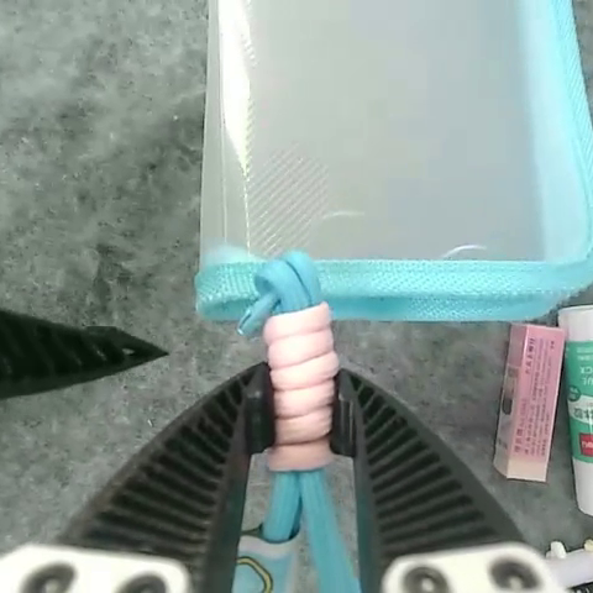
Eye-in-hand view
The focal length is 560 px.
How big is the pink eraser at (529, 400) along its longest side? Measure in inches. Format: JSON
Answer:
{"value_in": 2.3}
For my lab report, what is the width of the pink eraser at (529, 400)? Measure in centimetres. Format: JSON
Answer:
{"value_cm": 2.1}
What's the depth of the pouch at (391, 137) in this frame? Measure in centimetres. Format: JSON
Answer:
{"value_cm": 21.7}
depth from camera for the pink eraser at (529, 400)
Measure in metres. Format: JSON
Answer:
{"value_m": 0.211}
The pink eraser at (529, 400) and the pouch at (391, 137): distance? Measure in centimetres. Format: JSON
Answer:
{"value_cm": 11.4}
